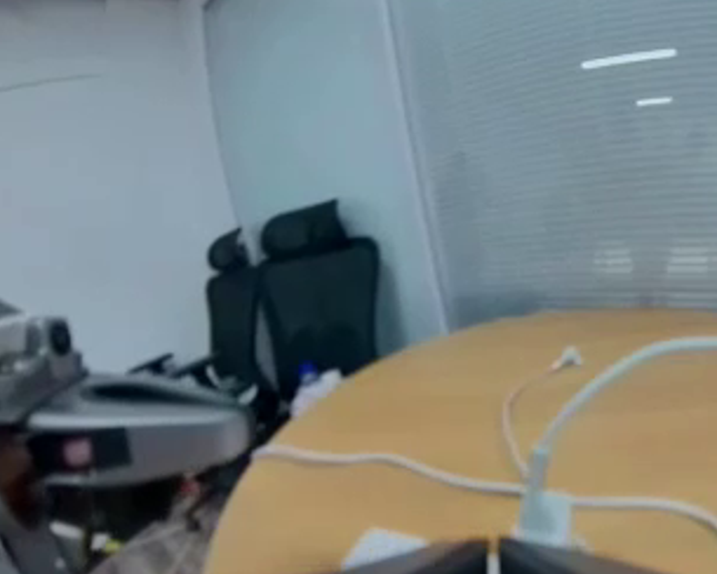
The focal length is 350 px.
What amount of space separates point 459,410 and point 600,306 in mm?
568

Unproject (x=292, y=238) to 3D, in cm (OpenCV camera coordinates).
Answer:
(-23.5, -17.2, 134.9)

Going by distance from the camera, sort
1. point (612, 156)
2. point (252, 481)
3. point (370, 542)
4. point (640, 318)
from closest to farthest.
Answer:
point (370, 542), point (252, 481), point (640, 318), point (612, 156)

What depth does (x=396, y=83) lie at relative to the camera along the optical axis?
1036 millimetres

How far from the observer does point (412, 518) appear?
28.5 cm

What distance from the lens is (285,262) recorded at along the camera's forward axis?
1.382 m

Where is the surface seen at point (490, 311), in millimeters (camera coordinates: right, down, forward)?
(385, 65, 1007)

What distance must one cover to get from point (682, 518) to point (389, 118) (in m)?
1.195

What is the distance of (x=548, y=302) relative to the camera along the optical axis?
0.865m

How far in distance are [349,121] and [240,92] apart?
2.332ft

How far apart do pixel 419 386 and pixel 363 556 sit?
0.360 metres

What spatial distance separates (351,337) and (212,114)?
1393 mm

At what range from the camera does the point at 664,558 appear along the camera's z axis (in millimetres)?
138

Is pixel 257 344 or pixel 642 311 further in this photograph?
pixel 257 344

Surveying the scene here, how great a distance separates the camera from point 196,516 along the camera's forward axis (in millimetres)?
1528

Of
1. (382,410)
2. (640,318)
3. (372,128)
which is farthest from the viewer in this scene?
(372,128)

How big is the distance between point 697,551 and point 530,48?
3.368 feet

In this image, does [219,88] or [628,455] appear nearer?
[628,455]

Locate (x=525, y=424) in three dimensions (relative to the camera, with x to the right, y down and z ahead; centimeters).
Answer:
(19.7, 16.5, 37.3)

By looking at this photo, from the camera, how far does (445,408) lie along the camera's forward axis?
0.477 m

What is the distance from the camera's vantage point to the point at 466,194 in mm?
976

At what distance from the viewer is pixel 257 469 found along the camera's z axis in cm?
46.2

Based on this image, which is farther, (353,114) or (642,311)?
(353,114)
